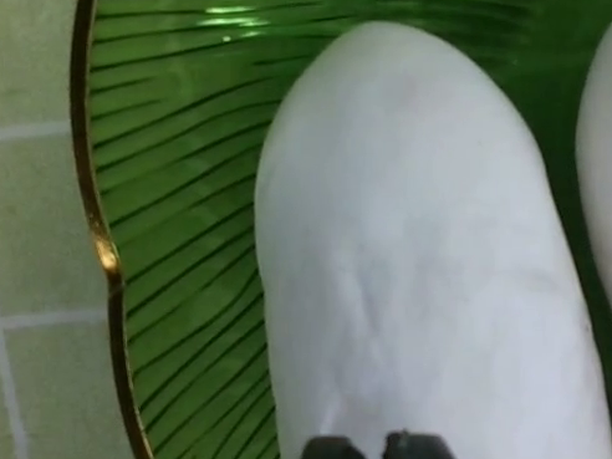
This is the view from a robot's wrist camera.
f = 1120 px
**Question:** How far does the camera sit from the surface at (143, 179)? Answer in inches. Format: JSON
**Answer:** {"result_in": 8}

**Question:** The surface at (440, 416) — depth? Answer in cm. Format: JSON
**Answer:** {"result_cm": 16}

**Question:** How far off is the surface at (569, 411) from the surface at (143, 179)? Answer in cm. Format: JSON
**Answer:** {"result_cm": 8}

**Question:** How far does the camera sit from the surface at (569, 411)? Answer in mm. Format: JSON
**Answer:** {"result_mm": 166}

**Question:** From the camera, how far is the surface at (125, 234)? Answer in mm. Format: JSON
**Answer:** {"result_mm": 191}

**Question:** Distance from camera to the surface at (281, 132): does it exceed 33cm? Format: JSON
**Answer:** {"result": false}

